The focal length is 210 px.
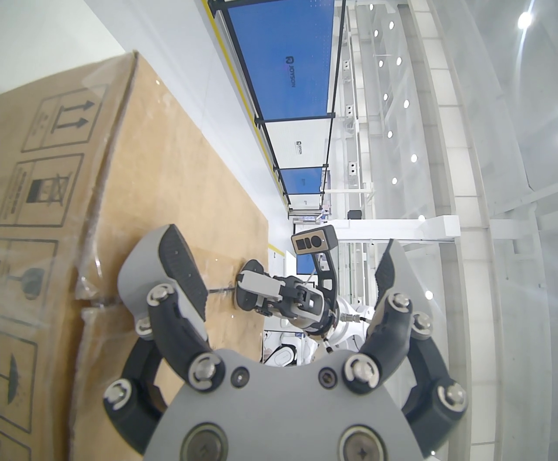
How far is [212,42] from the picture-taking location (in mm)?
1713

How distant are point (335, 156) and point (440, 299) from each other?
15.101ft

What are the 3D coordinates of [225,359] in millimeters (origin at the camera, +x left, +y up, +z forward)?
(18, -39, 62)

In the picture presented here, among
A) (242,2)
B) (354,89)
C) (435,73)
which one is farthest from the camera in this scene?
(354,89)

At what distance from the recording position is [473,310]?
12.644 ft

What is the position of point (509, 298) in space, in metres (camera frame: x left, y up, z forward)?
(-4.219, -1.286, 3.568)

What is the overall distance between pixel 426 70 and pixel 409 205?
322.2cm

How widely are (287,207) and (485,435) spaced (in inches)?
263.72

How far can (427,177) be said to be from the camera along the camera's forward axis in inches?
184.52

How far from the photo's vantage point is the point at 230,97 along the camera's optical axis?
7.060ft

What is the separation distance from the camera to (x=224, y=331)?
0.200 meters

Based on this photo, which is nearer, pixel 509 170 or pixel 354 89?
pixel 509 170

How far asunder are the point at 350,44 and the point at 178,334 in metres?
8.273

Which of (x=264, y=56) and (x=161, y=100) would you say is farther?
(x=264, y=56)

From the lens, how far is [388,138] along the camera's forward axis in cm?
597.9

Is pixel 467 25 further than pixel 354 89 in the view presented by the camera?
No

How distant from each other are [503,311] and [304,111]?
16.691ft

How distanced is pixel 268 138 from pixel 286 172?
1.124 meters

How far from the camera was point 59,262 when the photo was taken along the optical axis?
6.9 cm

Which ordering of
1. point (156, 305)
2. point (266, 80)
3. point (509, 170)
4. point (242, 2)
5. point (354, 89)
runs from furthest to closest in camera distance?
point (354, 89) → point (509, 170) → point (266, 80) → point (242, 2) → point (156, 305)

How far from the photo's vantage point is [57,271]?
0.068m

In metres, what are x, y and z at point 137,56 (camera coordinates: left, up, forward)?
(0.073, 0.087, 0.096)

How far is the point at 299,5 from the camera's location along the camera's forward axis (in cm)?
163.3
